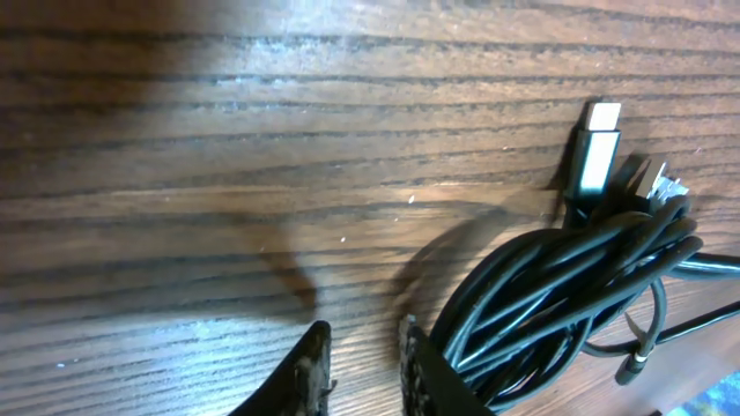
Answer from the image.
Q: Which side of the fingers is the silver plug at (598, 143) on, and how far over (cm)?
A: Approximately 6.7cm right.
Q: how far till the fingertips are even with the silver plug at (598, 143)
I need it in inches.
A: Estimated 1.4in.
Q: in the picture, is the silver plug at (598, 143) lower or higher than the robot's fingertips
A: The silver plug at (598, 143) is higher in the picture.
